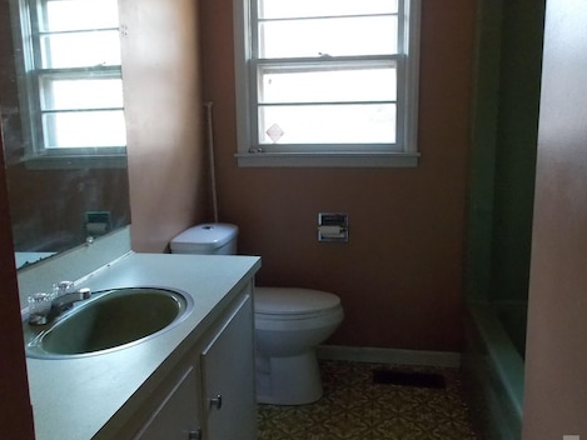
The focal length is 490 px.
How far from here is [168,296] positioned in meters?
1.41

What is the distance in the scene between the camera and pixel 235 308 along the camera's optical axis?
156 cm

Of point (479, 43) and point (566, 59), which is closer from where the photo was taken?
point (566, 59)

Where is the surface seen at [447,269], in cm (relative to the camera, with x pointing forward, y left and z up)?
(263, -82, -26)

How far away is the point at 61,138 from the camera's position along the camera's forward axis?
1481 mm

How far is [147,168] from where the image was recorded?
6.58 feet

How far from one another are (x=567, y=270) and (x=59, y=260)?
1.33 meters

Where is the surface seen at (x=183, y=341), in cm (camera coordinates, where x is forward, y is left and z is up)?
(110, 24, -27)

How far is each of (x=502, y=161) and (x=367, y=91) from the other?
0.76 m

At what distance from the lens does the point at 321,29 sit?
2572 mm

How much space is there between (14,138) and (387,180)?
1782mm

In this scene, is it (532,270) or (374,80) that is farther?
(374,80)

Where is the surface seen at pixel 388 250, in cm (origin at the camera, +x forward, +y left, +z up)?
(266, -51, -16)

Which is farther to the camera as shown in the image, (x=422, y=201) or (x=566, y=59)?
(x=422, y=201)

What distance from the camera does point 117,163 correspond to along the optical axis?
1.76 metres

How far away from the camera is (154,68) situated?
206cm

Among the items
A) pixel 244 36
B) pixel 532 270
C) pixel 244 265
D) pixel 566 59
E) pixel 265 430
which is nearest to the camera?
pixel 566 59

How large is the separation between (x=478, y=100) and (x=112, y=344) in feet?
6.31

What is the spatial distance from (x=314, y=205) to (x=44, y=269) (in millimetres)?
1537

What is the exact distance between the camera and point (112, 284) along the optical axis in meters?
1.52

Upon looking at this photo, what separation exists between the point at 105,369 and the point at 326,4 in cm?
219

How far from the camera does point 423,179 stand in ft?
8.40

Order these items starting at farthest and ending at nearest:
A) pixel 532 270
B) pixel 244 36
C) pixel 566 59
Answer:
pixel 244 36, pixel 532 270, pixel 566 59
